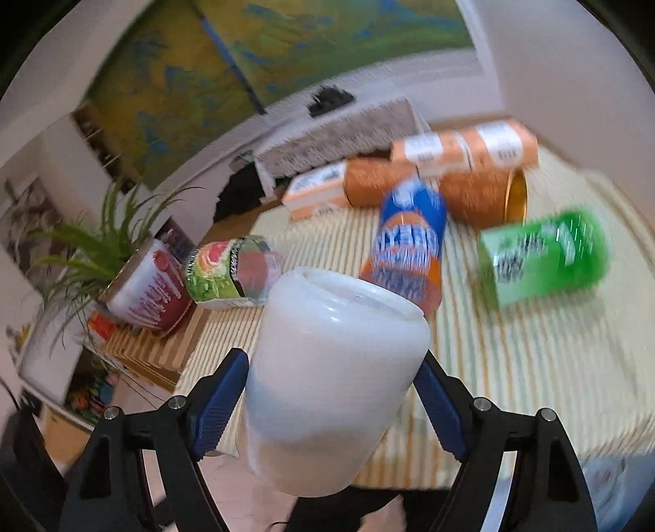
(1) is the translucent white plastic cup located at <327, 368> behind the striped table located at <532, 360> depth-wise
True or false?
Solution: false
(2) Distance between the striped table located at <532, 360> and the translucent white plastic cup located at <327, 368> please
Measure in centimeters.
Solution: 16.4 centimeters
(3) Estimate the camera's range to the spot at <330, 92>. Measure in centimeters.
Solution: 96.9 centimeters
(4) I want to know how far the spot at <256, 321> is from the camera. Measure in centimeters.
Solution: 28.5 centimeters
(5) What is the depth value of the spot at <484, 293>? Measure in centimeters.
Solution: 18.9 centimeters
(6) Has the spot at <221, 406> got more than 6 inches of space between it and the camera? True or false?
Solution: false
